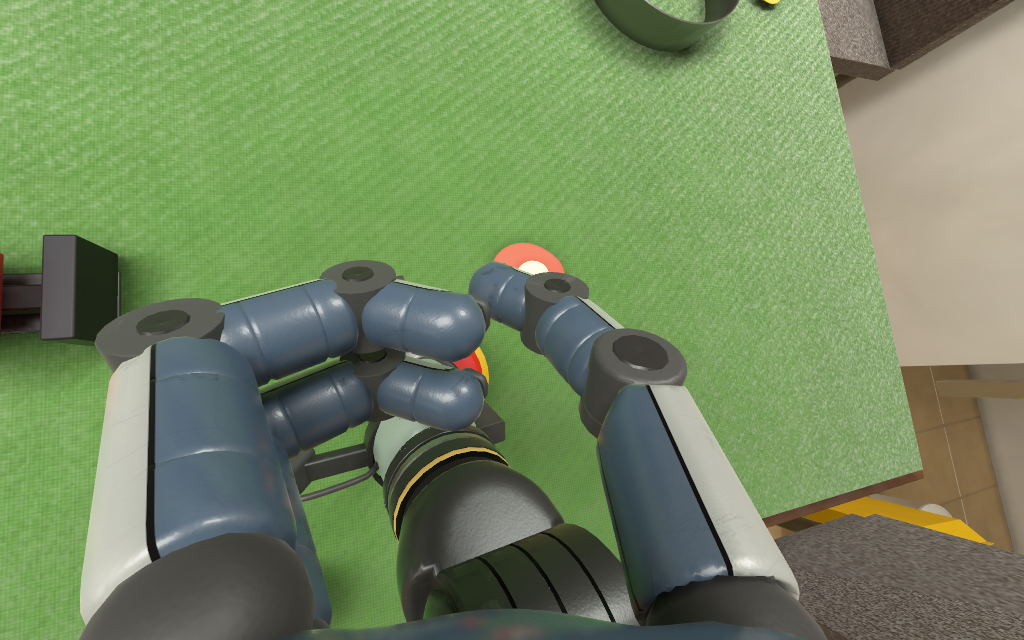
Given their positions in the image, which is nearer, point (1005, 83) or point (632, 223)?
point (632, 223)

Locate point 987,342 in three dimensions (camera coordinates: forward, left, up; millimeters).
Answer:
(1171, -1429, -68)

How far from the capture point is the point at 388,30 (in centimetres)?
45.2

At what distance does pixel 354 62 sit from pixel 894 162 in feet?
5.827

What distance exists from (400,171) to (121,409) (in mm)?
425

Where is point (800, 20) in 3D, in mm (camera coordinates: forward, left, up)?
(689, -510, 529)

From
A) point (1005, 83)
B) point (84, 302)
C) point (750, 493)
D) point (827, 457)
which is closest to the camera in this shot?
point (84, 302)

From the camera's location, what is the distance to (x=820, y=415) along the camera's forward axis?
0.567 m

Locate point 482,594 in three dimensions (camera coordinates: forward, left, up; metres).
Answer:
(0.108, 0.008, -0.076)

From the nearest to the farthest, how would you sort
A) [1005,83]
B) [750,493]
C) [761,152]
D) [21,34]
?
[21,34], [750,493], [761,152], [1005,83]

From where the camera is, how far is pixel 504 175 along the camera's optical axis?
0.470 metres

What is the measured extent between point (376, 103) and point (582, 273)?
0.305 m

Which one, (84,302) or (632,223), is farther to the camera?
(632,223)

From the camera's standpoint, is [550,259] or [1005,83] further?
[1005,83]

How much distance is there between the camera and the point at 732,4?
563mm

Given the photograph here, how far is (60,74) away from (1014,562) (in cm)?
145.7

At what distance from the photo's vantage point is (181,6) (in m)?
0.389

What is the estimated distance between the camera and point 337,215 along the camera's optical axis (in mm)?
405

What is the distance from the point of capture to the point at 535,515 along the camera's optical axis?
15.3 cm

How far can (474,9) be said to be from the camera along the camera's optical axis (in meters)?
0.491

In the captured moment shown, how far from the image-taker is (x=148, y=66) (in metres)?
0.373

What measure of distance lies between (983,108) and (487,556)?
186.3cm

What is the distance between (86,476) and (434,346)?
0.424m
